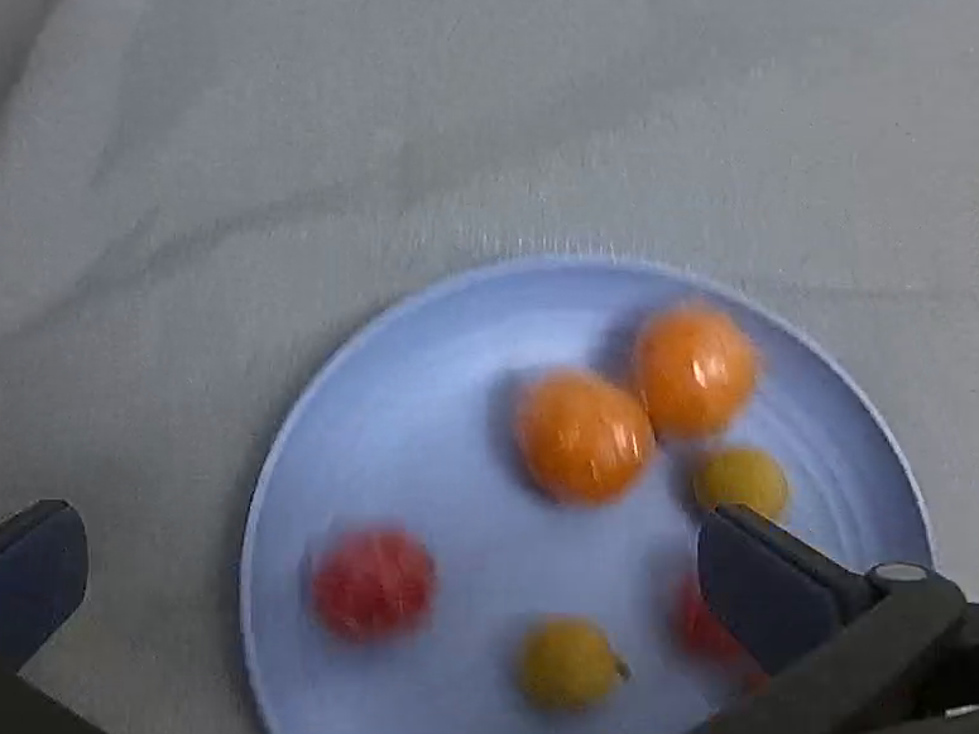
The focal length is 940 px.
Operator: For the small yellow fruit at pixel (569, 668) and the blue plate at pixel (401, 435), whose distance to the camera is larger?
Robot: blue plate
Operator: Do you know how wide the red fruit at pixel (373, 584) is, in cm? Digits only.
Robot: 3
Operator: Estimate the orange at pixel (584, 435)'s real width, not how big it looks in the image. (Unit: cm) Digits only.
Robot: 4
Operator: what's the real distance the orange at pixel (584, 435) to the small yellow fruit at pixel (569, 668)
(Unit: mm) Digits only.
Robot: 64
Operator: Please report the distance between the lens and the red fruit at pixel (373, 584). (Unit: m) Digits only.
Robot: 0.23
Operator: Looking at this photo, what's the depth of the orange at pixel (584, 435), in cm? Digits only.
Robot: 25
